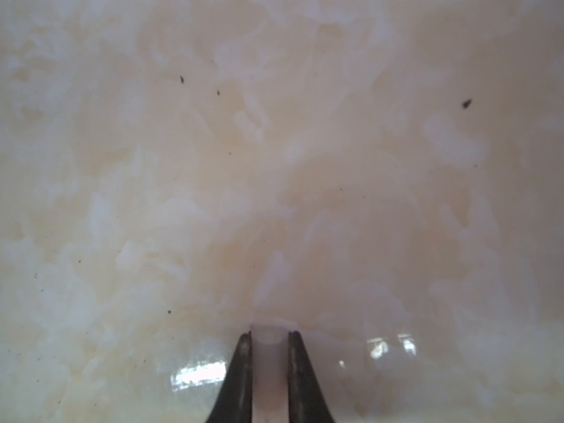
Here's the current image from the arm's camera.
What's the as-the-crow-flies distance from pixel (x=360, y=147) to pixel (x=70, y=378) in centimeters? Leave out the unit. 16.3
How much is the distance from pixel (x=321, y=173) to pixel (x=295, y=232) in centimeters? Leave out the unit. 2.5
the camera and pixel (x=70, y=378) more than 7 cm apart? Yes
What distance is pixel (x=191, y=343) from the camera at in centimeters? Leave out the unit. 10.2
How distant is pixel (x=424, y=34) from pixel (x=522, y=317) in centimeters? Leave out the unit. 10.9
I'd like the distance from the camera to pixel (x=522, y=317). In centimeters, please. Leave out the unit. 9.6
